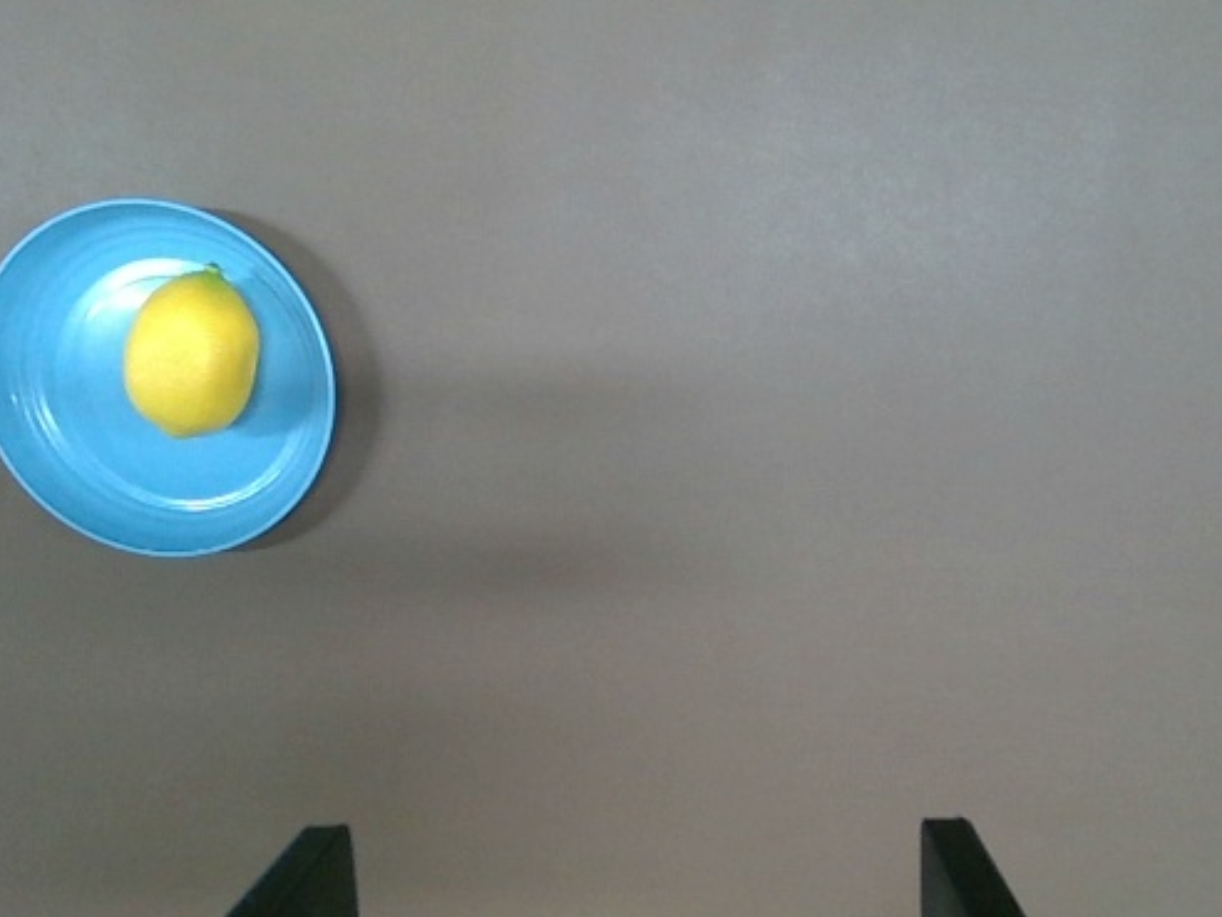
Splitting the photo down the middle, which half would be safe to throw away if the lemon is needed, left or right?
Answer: Right.
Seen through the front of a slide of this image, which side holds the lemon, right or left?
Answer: Left.
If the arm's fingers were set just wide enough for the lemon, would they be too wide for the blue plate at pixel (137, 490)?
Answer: No.
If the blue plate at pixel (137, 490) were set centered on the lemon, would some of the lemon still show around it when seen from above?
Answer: No.
